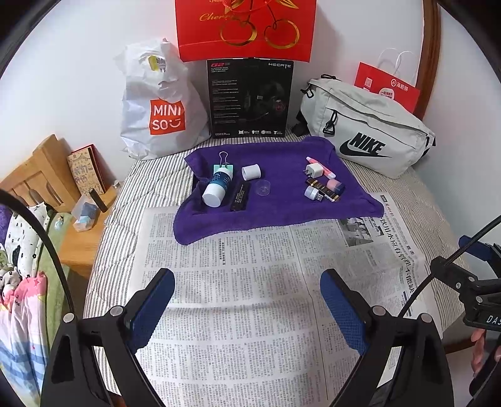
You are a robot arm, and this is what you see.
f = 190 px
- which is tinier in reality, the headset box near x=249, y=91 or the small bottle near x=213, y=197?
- The small bottle
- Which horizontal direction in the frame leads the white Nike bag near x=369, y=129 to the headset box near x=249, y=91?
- Left
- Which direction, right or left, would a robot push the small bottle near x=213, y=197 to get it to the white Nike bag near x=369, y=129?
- Right
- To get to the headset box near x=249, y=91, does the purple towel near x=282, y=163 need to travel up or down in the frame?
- Up
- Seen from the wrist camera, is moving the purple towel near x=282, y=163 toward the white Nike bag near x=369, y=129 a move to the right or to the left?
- Right
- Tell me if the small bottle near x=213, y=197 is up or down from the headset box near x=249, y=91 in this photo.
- Down
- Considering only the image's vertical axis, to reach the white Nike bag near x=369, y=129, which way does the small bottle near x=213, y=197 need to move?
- Up
